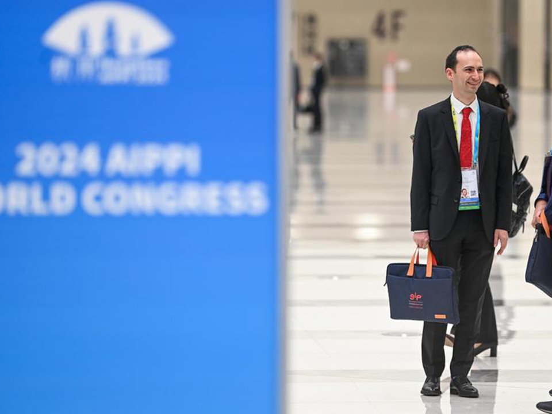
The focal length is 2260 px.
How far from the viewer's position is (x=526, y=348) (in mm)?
13874

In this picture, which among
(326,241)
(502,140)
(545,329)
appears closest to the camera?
(502,140)

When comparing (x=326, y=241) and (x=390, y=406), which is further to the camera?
(x=326, y=241)

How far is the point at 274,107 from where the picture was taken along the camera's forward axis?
466 centimetres

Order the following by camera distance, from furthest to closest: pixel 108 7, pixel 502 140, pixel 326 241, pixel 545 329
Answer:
pixel 326 241, pixel 545 329, pixel 502 140, pixel 108 7

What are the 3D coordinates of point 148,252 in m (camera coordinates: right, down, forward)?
(-0.27, 0.10, 4.78)

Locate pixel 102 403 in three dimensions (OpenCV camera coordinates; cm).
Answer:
(-37, 42, 486)

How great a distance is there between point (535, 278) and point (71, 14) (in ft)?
20.0

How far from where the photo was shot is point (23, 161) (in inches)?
185

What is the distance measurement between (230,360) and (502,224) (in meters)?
6.18

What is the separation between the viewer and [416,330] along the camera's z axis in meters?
15.0

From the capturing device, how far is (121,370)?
4.85 metres

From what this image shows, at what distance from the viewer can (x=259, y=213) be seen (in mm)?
4688

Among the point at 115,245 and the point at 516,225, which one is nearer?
the point at 115,245

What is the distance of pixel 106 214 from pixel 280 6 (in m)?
0.57

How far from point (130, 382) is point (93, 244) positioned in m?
0.32

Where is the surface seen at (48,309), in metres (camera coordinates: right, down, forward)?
(-0.48, 0.22, 4.80)

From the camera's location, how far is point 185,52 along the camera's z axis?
15.3 ft

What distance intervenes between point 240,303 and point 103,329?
0.31 metres

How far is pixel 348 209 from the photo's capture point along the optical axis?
90.5ft

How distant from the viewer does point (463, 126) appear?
10.8m

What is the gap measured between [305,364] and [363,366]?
0.33 m
